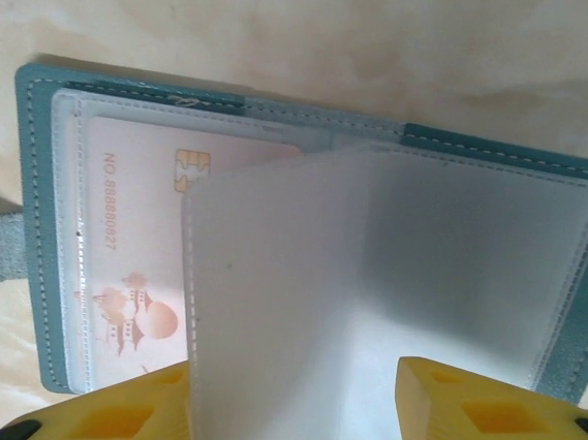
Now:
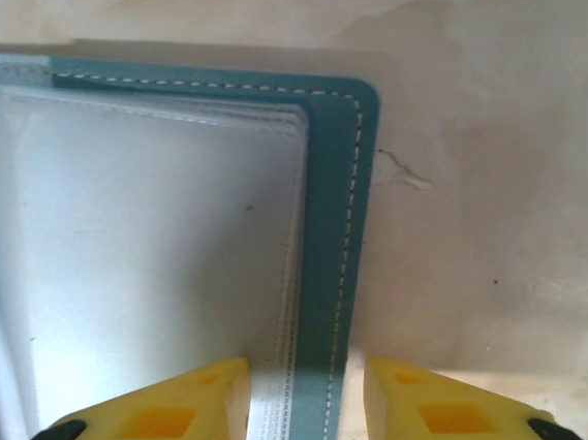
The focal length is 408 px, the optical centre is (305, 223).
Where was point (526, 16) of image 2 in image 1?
out of view
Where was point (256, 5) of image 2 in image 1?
[552, 114]
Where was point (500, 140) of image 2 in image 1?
out of view
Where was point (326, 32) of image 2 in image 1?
out of view
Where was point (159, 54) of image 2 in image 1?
[478, 134]
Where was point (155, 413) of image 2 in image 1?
on the gripper
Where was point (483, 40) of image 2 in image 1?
out of view
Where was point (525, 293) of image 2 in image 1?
out of view
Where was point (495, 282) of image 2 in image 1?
out of view
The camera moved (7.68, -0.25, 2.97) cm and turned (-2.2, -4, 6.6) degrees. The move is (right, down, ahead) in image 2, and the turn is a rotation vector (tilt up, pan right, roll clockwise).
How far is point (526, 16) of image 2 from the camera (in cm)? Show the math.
Match in image 1: out of view, so can't triangulate
Depth ≈ 7.0 cm
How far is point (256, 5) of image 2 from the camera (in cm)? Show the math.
Match in image 1: (552, 114)
Lens distortion: small
Without the rotation = (552, 114) rotated by (2.2, 4, -6.6) degrees = (580, 60)
Shift in x = 580 − 256 = 324 px
Pixels from centre = 580 − 305 = 275 px
Depth = (focal length × move right − pixels from centre × move ahead) / shift = (408 × 7.68 − 275 × 2.97) / 324 = (3133.44 − 816.75) / 324 = 2316.69 / 324 = 7.2 cm
